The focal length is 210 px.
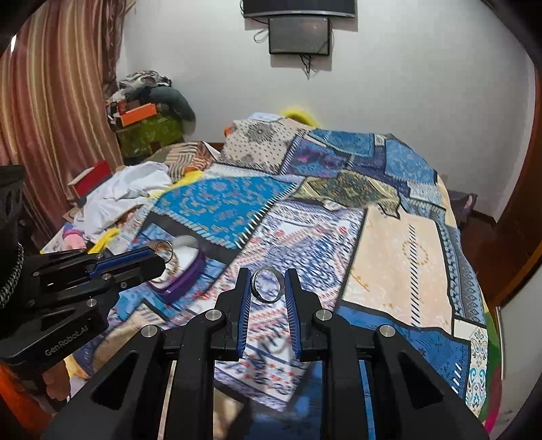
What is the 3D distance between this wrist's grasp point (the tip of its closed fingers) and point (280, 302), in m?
0.089

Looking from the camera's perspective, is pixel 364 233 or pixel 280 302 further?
pixel 364 233

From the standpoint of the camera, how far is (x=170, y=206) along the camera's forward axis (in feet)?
1.242

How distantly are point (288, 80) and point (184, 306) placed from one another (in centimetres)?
146.5

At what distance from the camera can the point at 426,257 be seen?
25.8 centimetres

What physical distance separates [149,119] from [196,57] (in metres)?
0.622

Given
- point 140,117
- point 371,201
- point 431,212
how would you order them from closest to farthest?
point 371,201 < point 431,212 < point 140,117

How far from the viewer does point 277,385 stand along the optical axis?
12.7cm

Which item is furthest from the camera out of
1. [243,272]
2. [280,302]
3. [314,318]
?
[280,302]

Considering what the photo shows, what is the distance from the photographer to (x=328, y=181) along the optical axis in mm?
477

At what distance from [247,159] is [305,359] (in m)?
0.616

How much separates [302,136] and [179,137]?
4.598 ft

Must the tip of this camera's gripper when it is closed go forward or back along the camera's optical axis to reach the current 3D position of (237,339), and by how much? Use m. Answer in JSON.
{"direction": "back", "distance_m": 0.061}

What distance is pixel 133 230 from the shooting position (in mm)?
373

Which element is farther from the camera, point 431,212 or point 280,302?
point 431,212

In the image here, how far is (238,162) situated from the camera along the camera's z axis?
2.077ft

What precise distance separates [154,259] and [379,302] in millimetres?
224

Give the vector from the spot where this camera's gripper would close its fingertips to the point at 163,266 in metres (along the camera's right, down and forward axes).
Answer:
(-0.081, -0.002, 0.022)

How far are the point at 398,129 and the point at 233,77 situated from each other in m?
1.243

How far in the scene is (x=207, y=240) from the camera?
334 mm

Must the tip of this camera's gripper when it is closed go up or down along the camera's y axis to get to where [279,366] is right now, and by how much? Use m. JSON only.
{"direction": "down", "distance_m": 0.082}

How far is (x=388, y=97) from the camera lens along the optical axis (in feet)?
3.326

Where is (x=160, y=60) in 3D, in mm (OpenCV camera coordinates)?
(-918, -1448, 1250)

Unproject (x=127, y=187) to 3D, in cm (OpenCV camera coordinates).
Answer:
(-56.3, -15.3, 72.2)

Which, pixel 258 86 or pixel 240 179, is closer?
pixel 240 179

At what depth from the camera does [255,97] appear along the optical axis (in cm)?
133.4

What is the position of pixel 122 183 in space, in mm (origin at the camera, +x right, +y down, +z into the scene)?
(-608, -172, 735)
